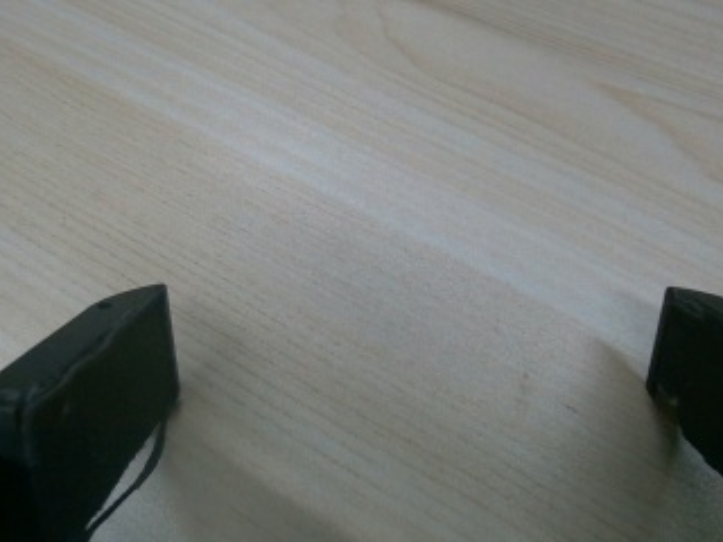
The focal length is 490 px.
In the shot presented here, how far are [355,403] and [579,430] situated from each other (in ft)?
0.148

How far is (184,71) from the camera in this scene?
5.56 inches

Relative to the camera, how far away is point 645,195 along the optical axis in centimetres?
12.1

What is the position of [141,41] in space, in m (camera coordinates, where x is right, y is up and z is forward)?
(-0.066, 0.069, 0.147)

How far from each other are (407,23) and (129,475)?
140mm

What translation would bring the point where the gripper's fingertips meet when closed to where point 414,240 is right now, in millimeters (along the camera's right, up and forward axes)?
(2, 14, 4)

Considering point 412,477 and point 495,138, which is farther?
point 495,138

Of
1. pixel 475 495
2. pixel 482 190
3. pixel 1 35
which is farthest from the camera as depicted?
pixel 1 35

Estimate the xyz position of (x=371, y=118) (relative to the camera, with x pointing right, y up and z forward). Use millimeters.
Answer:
(3, 41, 133)

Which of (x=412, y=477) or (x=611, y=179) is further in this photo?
(x=611, y=179)

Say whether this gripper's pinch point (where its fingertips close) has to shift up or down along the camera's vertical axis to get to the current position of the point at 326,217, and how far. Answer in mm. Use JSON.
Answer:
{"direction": "up", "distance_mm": 19}

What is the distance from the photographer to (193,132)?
5.18 inches

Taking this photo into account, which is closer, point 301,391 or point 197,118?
point 301,391

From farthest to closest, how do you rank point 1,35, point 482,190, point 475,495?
point 1,35, point 482,190, point 475,495

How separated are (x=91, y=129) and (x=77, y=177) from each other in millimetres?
16

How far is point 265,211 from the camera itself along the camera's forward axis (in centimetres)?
12.1

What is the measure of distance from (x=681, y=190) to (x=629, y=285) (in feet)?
0.106

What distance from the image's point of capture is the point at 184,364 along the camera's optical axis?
0.105 metres

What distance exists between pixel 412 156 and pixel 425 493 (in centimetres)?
8.0

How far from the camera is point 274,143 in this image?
0.130 m

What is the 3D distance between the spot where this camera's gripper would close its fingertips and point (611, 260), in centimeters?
4.9

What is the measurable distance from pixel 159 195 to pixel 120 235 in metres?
0.014

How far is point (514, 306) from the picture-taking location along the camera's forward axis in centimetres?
10.9

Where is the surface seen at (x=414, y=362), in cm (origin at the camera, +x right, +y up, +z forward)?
(1.1, -1.9, 10.4)

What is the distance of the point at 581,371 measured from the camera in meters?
0.102

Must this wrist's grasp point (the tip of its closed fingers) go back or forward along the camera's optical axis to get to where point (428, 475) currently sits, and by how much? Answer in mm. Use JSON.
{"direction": "back", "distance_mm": 18}

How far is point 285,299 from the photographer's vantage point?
4.36 inches
